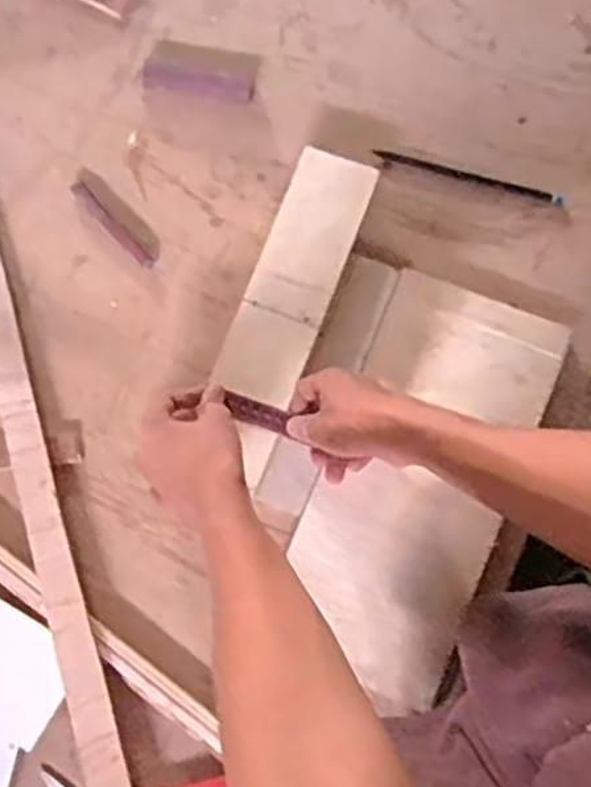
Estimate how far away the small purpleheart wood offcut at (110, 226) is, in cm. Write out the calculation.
Edges: (77, 179), (157, 259)
Actual span: about 10.1 cm
Span in the image = sqrt((157 - 77)^2 + (259 - 179)^2) = 113 px
Focal length: about 820 px
Distance = focal length * actual span / span in the image = 820 * 10.1 / 113 = 73.3 cm
